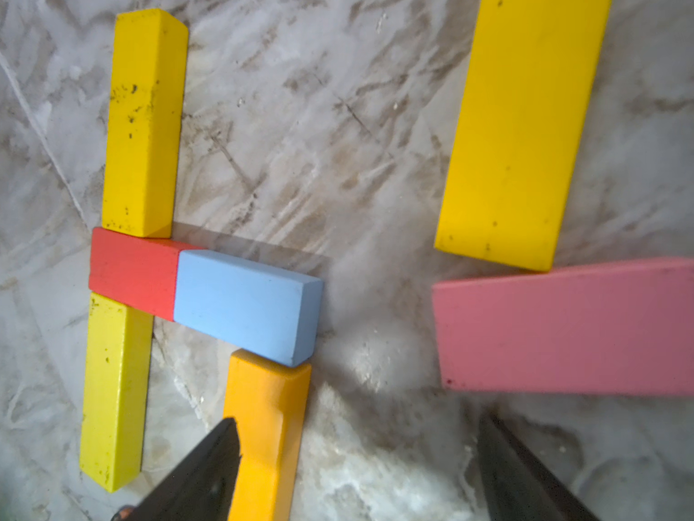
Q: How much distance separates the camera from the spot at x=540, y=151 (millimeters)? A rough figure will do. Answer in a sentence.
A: The spot at x=540, y=151 is at a depth of 75 mm.
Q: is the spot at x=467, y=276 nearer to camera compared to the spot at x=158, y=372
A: yes
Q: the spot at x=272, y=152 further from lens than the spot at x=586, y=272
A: yes
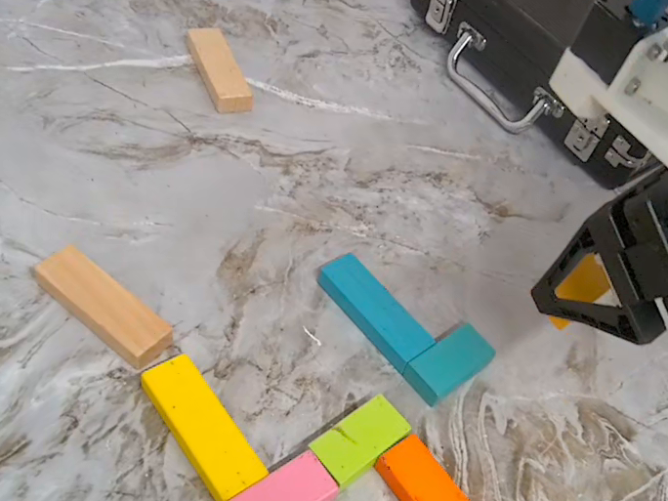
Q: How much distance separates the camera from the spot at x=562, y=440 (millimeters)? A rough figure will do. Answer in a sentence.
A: The spot at x=562, y=440 is at a depth of 417 mm.
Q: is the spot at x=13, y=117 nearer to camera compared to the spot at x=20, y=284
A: no
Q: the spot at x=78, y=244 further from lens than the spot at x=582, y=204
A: no
